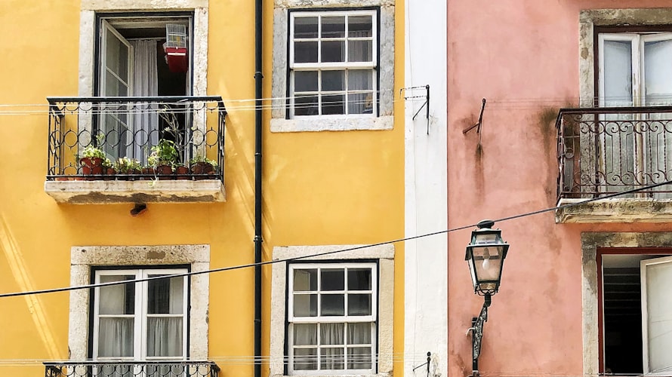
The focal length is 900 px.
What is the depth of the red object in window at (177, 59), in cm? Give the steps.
Opposite edges: (176, 47), (176, 72)
True size ≈ 28.7 cm
Apparent size = 72 - 47 = 25 px
Depth = focal length · true size / apparent size = 900 · 28.7 / 25 = 1033.2 cm
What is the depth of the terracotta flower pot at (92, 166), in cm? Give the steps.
Opposite edges: (81, 166), (103, 166)
True size ≈ 24.1 cm
Apparent size = 103 - 81 = 22 px
Depth = focal length · true size / apparent size = 900 · 24.1 / 22 = 985.9 cm
